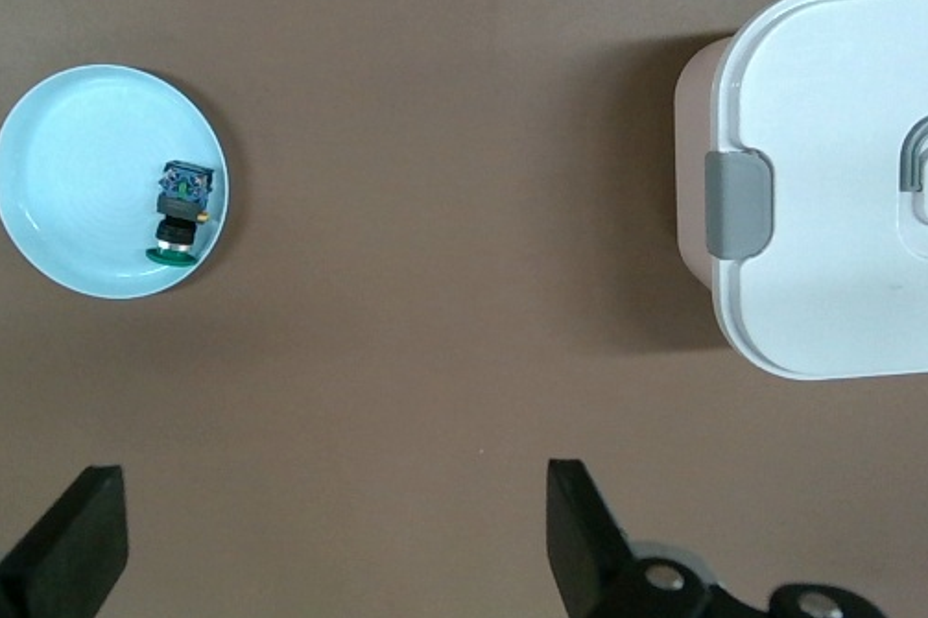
The teal switch at pixel (x=181, y=207) lies to the gripper's left.
Counting only the direction the gripper points, the box at pixel (x=860, y=179) is ahead of the jaw tips by 0.257 m.
To be level with the teal switch at pixel (x=181, y=207), the gripper must still advance 0.385 m.
Aiming the tool tip at the box at pixel (x=860, y=179) without moving forward requires 0.288 m to the right and 0.055 m up.
